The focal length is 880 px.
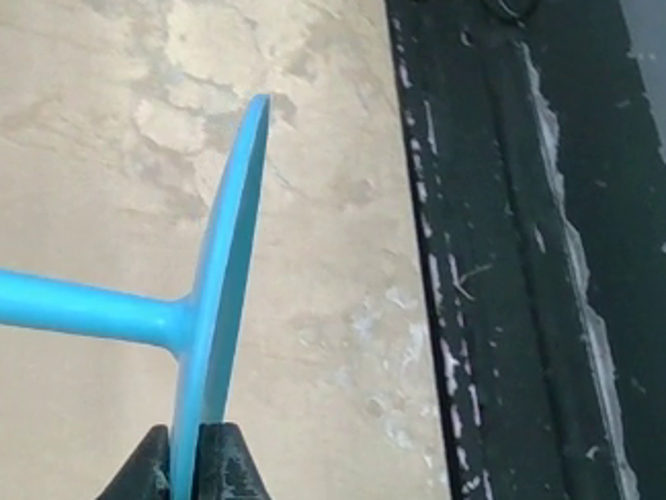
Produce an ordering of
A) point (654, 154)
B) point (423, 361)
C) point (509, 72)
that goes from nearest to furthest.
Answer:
point (423, 361) < point (654, 154) < point (509, 72)

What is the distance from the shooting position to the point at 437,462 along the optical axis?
0.361 meters

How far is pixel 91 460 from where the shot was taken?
1.195 feet

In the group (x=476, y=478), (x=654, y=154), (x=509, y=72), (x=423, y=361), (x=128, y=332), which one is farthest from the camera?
(x=509, y=72)

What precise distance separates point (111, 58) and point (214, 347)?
37.2 centimetres

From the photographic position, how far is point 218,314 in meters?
0.131

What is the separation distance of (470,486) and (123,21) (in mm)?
304

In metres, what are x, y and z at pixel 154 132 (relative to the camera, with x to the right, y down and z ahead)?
(-0.091, -0.059, 0.444)

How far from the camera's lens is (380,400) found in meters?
0.375

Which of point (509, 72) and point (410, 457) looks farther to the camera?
point (509, 72)

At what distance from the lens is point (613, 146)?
0.421 m

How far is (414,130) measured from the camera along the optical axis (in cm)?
43.6

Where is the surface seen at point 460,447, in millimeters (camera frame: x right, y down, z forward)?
(51, 81, 362)

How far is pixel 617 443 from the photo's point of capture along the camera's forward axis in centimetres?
35.6

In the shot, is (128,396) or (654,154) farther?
(654,154)

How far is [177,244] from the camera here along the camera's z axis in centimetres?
41.3

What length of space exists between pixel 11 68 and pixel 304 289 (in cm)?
20.9

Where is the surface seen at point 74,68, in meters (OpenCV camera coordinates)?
(-0.139, -0.097, 0.465)

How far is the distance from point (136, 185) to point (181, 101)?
2.12 inches

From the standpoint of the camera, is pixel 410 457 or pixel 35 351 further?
pixel 35 351

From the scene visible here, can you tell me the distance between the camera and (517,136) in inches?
16.89

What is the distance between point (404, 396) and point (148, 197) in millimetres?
157

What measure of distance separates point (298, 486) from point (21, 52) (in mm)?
282
